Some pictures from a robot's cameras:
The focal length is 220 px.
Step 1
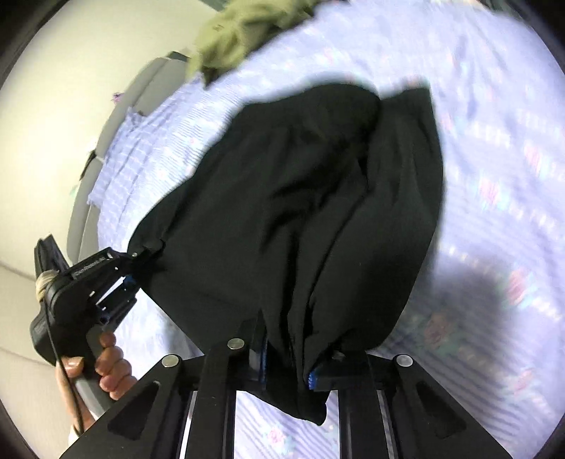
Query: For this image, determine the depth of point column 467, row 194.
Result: 94 millimeters
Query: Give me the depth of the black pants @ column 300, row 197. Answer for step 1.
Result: 148 millimeters
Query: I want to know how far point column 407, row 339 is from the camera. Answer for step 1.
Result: 96 millimeters
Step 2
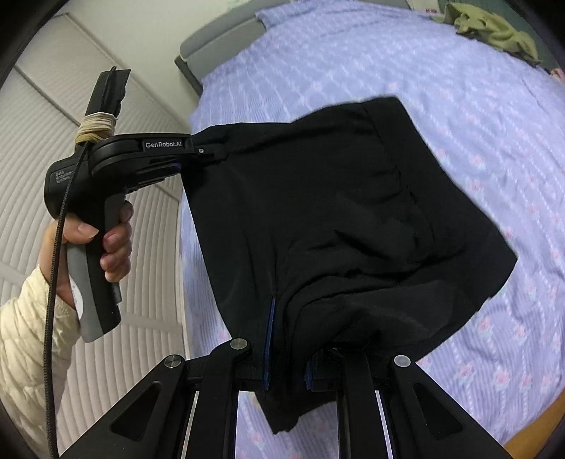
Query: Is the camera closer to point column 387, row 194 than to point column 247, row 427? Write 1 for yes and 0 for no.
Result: 1
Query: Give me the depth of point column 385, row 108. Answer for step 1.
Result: 139 millimeters
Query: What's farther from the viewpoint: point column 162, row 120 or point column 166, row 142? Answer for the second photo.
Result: point column 162, row 120
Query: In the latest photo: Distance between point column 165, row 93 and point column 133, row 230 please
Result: 1423 millimeters
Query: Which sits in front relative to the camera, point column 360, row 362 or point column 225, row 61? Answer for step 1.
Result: point column 360, row 362
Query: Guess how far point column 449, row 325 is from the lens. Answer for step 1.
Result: 84 millimeters
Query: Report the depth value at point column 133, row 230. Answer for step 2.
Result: 929 millimeters
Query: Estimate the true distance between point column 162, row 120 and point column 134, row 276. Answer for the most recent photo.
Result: 1420 millimeters
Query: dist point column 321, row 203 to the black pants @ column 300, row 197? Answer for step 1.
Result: 16 millimeters
